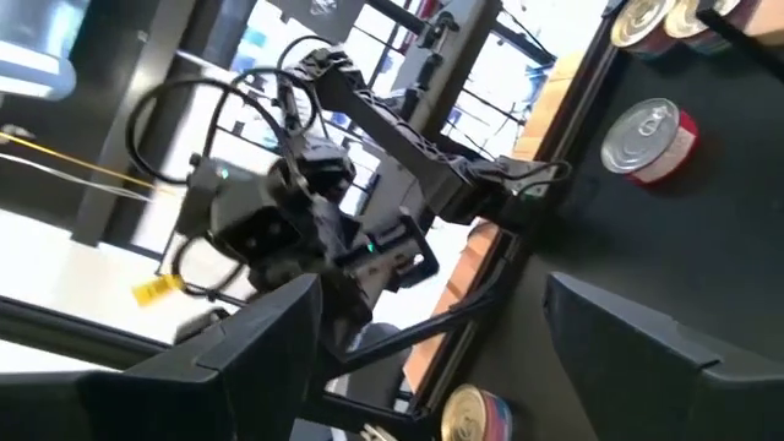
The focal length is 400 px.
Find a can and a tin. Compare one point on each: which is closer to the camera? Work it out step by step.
Can: pixel (649, 145), depth: about 39.9 cm
Tin: pixel (478, 420), depth: about 44.5 cm
Depths: 39.9 < 44.5
Closer: can
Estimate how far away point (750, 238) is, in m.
0.318
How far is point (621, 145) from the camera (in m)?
0.434
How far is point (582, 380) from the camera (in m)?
0.087
